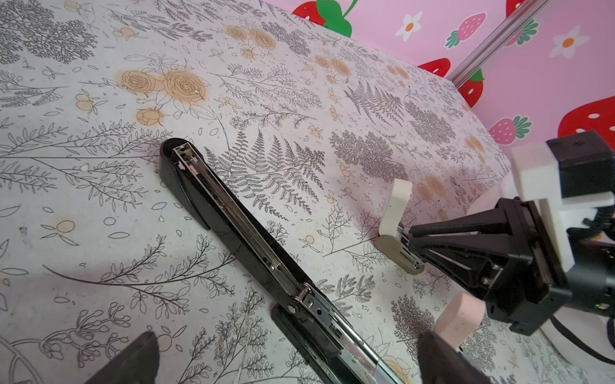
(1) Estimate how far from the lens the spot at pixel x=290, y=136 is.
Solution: Looks like 30.6 centimeters.
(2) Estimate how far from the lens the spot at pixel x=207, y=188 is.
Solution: Looks like 18.7 centimeters.
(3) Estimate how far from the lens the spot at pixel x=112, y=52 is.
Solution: Looks like 23.8 centimeters.
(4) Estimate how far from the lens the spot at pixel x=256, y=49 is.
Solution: Looks like 36.2 centimeters.
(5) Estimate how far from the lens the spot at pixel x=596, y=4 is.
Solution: Looks like 61.0 centimeters.
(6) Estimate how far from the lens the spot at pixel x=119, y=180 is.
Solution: Looks like 18.5 centimeters.
